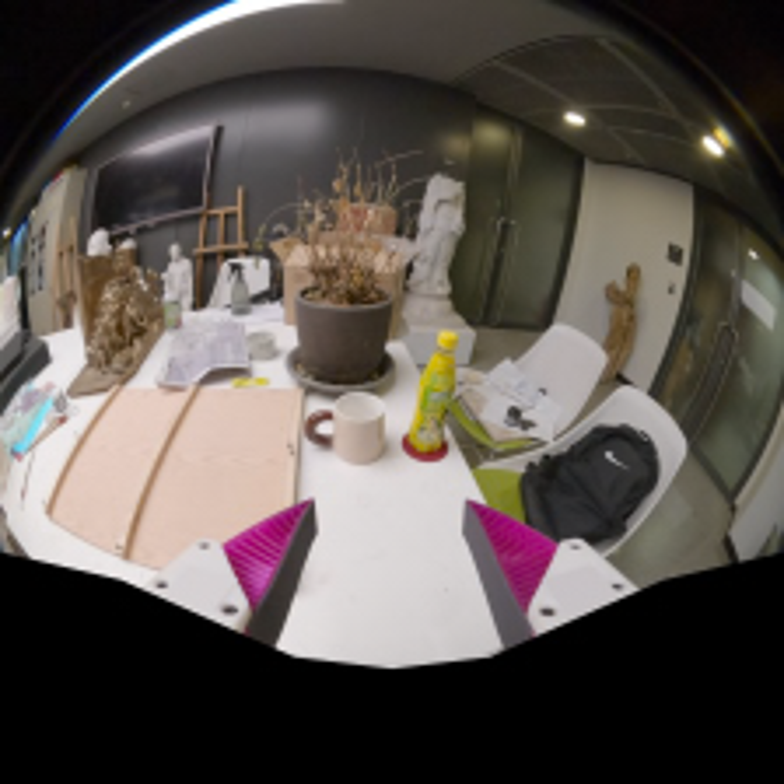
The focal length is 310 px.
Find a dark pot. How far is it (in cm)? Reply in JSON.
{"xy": [337, 344], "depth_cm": 63.1}
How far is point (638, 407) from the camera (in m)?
0.755
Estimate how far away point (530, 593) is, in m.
0.075
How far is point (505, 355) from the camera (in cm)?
293.8
